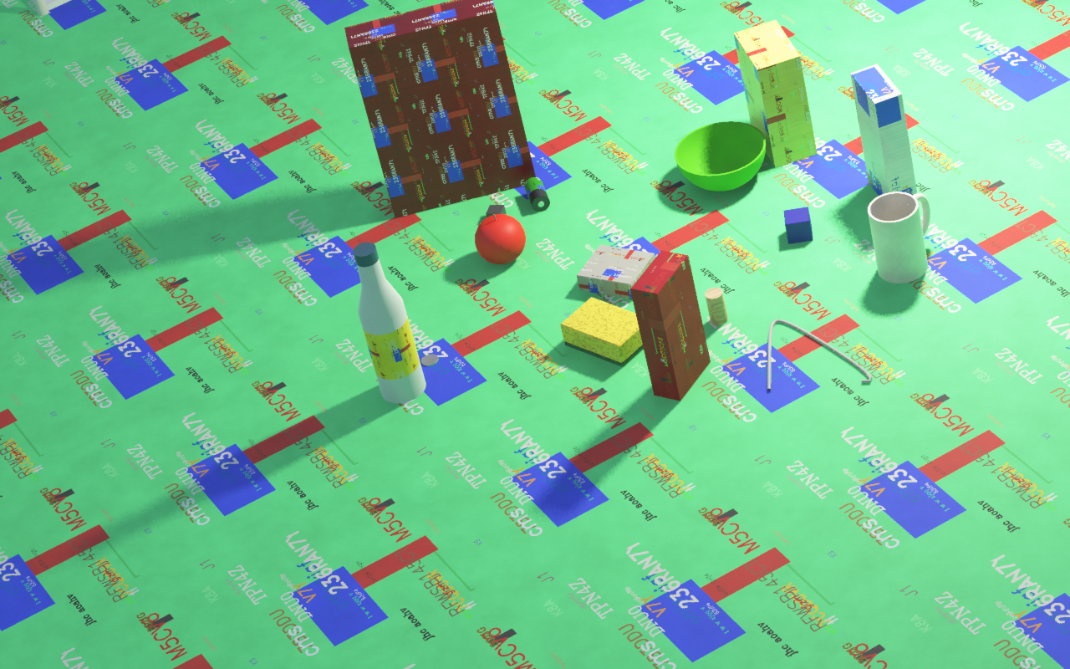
Depth reading at the box @ 776,92?
Maybe 4.56 m.

From where this photo was taken, how far away is the cylinder @ 716,306?
Estimated at 4.36 m.

Length of the straight line joining the block @ 798,225 and the cylinder @ 716,306?
It's about 0.19 m.

Would you say the block @ 798,225 lies more than 2.1 m from where the camera is?
yes

please estimate depth for the spot at pixel 146,62
That's 5.18 m.

What's the camera depth reading for the spot at pixel 178,22?
It's roughly 5.26 m from the lens.

